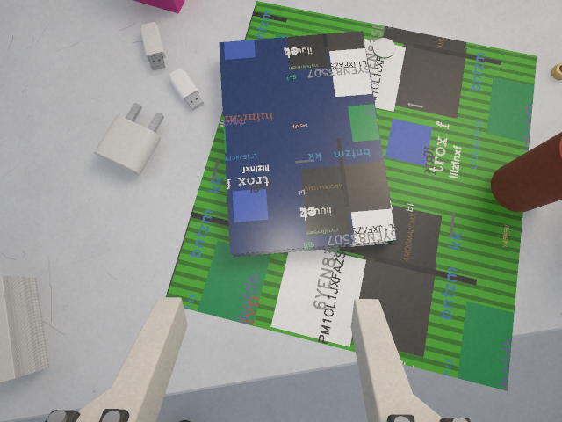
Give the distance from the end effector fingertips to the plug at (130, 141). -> 21.2 centimeters
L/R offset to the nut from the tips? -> Right by 24.4 centimeters
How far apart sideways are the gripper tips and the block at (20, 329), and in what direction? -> Left by 18.2 centimeters
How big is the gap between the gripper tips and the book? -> 17.4 centimeters
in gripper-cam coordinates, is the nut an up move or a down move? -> Up
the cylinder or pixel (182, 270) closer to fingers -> Pixel (182, 270)
